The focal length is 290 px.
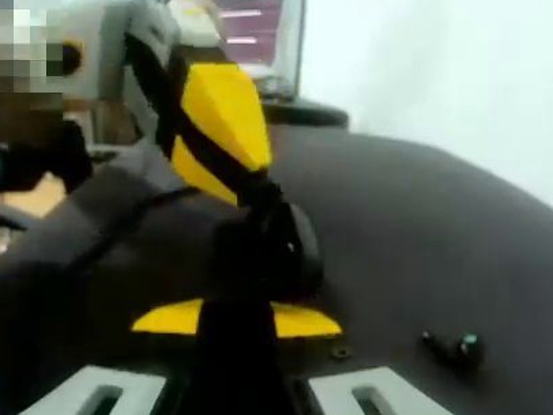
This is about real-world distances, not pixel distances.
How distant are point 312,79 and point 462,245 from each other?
6.038 feet

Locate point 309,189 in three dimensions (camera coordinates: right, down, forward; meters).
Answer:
(0.035, -0.018, 0.299)

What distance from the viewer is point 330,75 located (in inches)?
59.14

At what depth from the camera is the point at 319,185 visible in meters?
0.316

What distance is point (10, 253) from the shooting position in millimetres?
124

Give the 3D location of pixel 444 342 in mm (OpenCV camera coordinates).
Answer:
(88, 71, 119)

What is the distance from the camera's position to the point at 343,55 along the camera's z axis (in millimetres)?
1299

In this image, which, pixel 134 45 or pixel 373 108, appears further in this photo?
pixel 373 108

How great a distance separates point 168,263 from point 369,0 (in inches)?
51.22

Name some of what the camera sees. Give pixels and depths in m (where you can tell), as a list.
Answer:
- small dark earphone (452, 349): 0.113 m
- charging case (282, 245)

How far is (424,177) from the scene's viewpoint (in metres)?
0.404

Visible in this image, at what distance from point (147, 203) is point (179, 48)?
149 millimetres

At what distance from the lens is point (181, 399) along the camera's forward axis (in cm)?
5.8

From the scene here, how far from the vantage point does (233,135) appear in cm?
10.1

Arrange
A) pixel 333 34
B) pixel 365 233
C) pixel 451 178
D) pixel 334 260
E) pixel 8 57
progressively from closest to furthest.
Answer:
1. pixel 8 57
2. pixel 334 260
3. pixel 365 233
4. pixel 451 178
5. pixel 333 34

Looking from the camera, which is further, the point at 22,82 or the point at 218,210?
the point at 218,210

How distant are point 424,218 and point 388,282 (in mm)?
127

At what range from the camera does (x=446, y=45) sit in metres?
0.612
